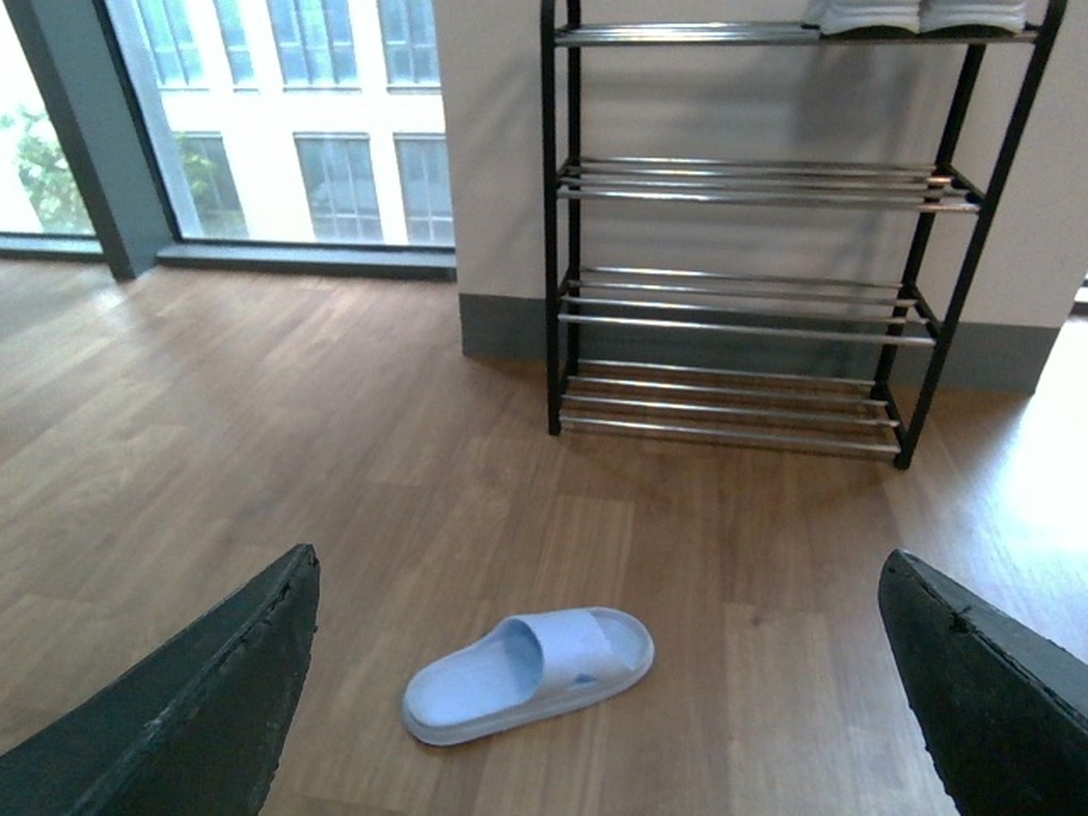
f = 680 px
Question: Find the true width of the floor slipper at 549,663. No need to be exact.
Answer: approximately 10 cm

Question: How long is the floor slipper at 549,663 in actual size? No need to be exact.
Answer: approximately 25 cm

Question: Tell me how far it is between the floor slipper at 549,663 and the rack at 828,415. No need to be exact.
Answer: approximately 64 cm

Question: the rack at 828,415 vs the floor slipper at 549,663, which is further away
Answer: the rack

